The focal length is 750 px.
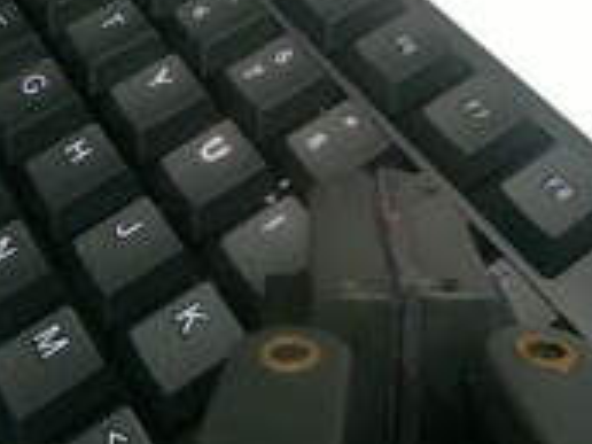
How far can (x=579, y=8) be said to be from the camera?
166 millimetres

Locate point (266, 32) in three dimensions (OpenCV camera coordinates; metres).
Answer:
(-0.006, -0.036, 0.141)

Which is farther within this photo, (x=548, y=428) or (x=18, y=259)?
(x=18, y=259)

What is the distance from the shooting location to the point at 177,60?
5.35 inches

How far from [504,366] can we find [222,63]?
0.09m

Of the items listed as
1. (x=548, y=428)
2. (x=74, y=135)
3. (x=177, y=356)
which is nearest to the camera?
(x=548, y=428)

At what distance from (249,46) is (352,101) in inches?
0.95

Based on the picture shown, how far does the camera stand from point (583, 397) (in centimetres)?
6.3

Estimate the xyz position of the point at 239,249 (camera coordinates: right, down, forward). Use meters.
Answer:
(-0.009, 0.004, 0.116)

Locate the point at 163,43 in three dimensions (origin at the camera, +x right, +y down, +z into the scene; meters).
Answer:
(-0.026, -0.035, 0.147)

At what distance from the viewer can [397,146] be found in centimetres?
12.6

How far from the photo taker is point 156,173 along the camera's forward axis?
127 mm

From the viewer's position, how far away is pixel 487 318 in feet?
0.25

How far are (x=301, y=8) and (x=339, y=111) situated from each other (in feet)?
0.09

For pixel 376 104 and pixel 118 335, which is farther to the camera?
pixel 376 104

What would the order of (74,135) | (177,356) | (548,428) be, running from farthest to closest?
(74,135)
(177,356)
(548,428)

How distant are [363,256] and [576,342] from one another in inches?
0.93

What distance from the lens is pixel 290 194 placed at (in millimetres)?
124

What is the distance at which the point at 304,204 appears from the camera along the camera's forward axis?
12.4 centimetres

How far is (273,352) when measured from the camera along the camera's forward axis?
0.07 metres

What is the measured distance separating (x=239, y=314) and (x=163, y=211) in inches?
0.91

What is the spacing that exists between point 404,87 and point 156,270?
0.173 ft

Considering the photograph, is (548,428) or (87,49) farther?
(87,49)
